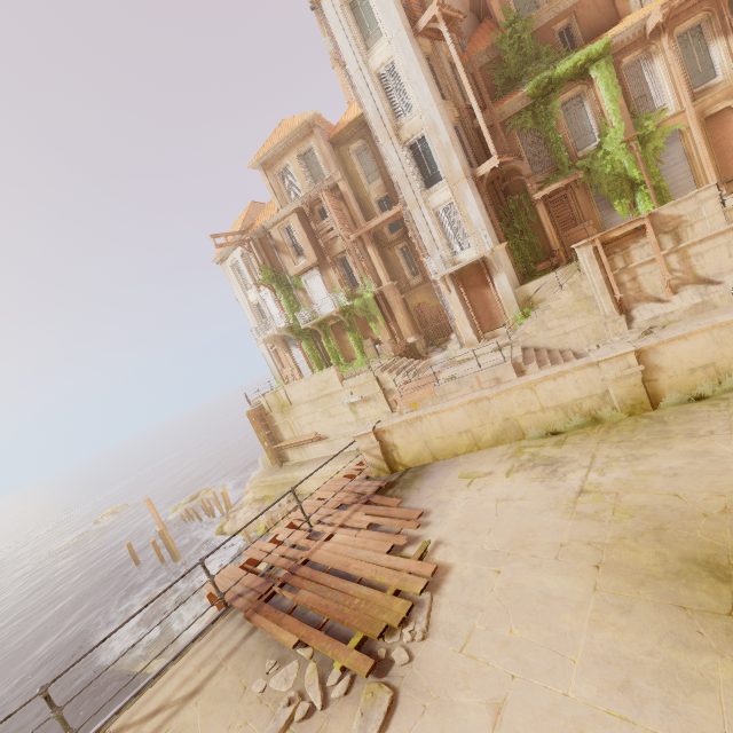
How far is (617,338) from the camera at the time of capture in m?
15.8

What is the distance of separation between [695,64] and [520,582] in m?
25.5

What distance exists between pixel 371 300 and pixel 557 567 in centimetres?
2336

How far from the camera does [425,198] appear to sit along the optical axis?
2025 cm

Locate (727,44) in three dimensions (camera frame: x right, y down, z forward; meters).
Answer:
(16.38, -14.61, 16.61)

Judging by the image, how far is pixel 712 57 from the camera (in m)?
17.1

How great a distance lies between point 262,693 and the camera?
4355 mm

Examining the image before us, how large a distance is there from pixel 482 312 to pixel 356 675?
1912 cm

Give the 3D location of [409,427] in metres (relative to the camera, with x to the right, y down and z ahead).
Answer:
(0.96, 1.36, 8.16)

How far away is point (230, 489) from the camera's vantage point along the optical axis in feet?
144

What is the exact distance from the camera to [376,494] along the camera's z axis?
795cm

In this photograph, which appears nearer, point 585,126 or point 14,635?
point 585,126

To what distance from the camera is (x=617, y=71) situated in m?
17.9

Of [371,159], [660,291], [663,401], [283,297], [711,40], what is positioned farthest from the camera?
[283,297]

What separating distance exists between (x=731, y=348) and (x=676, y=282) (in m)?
12.2

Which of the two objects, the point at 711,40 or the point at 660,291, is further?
the point at 711,40

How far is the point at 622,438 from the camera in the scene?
5.95m

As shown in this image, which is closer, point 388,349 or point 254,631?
point 254,631

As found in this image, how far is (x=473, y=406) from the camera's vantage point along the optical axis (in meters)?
7.50

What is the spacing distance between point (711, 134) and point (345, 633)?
2608 cm

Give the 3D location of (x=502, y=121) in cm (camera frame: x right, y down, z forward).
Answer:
(733, -1320, 1978)

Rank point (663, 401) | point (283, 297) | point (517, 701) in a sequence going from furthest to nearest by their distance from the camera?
point (283, 297), point (663, 401), point (517, 701)

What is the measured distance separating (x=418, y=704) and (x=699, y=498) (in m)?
3.81
